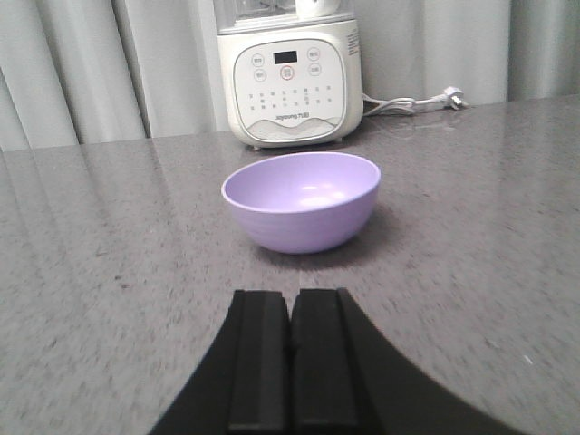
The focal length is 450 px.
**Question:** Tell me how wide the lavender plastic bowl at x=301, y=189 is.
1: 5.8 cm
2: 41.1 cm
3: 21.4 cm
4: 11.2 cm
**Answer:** 4

